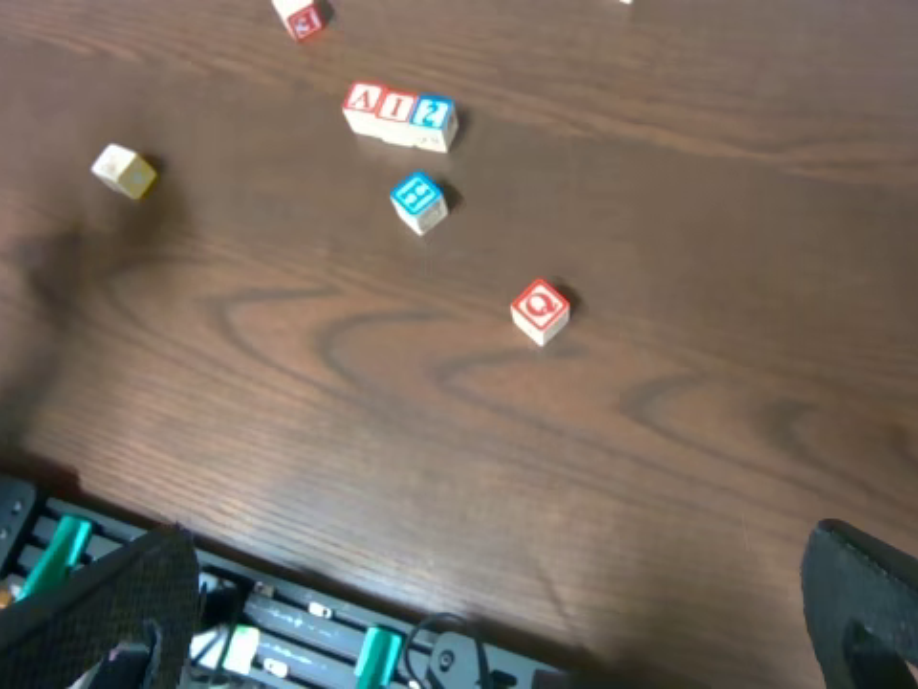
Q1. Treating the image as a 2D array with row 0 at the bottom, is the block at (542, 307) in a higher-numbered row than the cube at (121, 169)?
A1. no

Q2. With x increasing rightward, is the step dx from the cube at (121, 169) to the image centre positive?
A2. yes

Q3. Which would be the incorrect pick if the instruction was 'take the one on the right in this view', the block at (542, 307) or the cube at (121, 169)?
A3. the cube

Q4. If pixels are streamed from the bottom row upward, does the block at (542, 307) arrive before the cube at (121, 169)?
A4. yes

